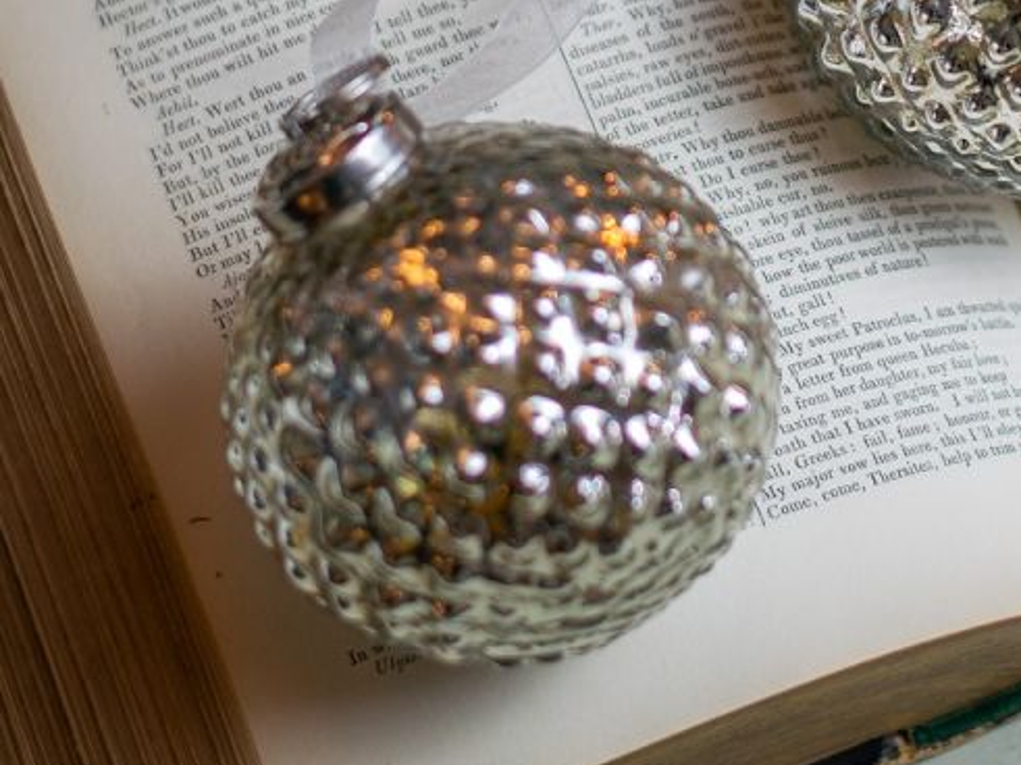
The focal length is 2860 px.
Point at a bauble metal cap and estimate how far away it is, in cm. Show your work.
Pixel: (337, 152)
Endpoints: (273, 233), (387, 65)
Apparent size = √((387 - 273)² + (233 - 65)²) = 203 px
Actual size ≈ 2.8 cm
Distance from the camera = focal length · actual size / apparent size = 2860 · 2.8 / 203 = 39.4 cm
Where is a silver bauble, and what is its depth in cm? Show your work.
Pixel: (493, 379)
Endpoints: (290, 113), (664, 599)
Apparent size = √((664 - 290)² + (599 - 113)²) = 613 px
Actual size ≈ 8.3 cm
Distance from the camera = focal length · actual size / apparent size = 2860 · 8.3 / 613 = 38.7 cm
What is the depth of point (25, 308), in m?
0.44
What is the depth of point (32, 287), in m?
0.44
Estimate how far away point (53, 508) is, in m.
0.43
